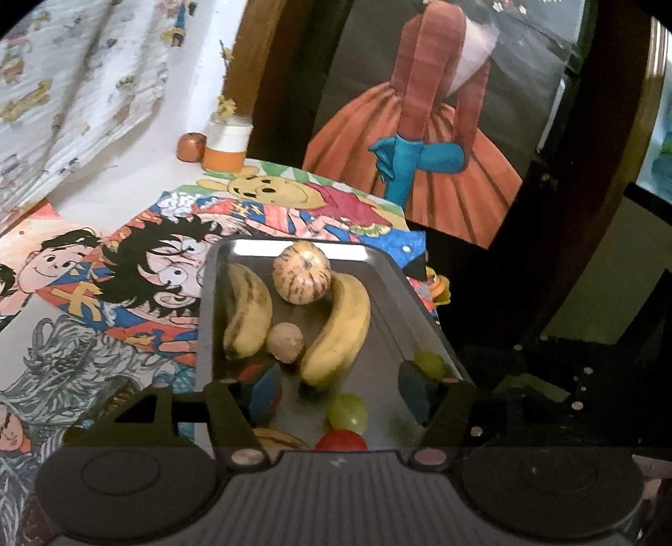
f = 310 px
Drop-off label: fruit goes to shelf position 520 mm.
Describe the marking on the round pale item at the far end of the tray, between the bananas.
Brownish stripes
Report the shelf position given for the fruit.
The shelf position for the fruit is 520 mm.
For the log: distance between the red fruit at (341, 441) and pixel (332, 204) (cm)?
40.9
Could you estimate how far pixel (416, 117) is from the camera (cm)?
68.7
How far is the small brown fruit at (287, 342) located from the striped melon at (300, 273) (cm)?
6.4
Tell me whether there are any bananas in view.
Yes, there are bananas in view.
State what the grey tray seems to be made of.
The tray seems to be made of metal.
